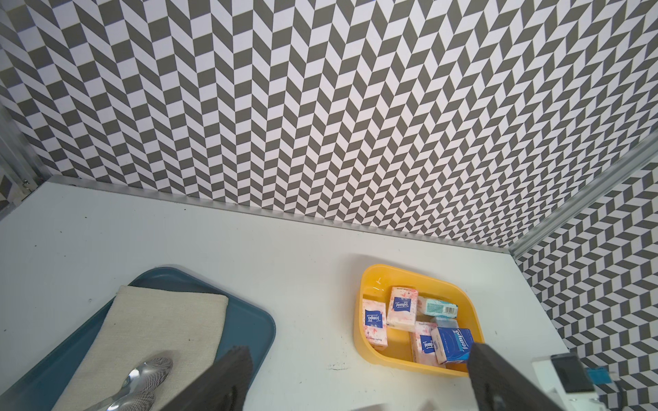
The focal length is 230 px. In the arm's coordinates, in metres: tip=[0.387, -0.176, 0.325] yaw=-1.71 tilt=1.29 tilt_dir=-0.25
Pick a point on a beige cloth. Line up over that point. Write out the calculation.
Beige cloth: pixel (156, 321)
Spot straight below the gripper: below the picture
Error right in the picture ≈ -0.176 m
Error up in the picture ≈ 0.103 m
Picture right, in the arm's axes = (cos(yaw), sin(yaw)) = (cos(-1.71), sin(-1.71)) = (-0.139, -0.990)
Picture up, in the arm's axes = (-sin(yaw), cos(yaw)) = (0.990, -0.139)
Move = error right × picture right + error up × picture up = -0.176 × (-0.139, -0.990) + 0.103 × (0.990, -0.139) = (0.126, 0.160) m
New position = tip + move = (0.387, -0.176) + (0.126, 0.160) = (0.513, -0.016) m
Length of the move = √(0.126² + 0.160²) = 0.204 m
Lined up before moving (within 0.02 m)? 0.204 ≥ 0.02, so no
